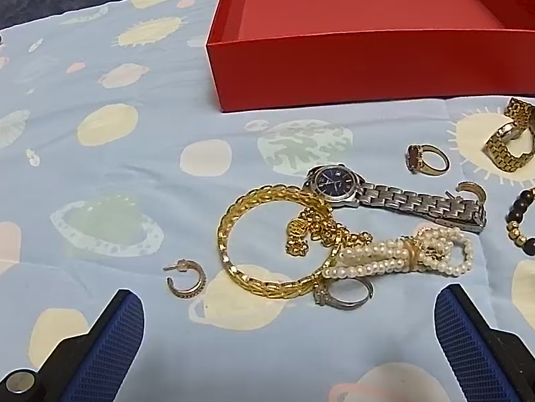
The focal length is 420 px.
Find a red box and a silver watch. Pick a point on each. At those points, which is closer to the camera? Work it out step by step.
Red box: pixel (340, 17), depth: about 34.3 cm
Silver watch: pixel (340, 185), depth: about 20.8 cm
Comparison: 20.8 < 34.3
Closer: silver watch
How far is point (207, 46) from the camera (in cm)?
22.7
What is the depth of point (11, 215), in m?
0.213
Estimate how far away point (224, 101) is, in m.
0.255
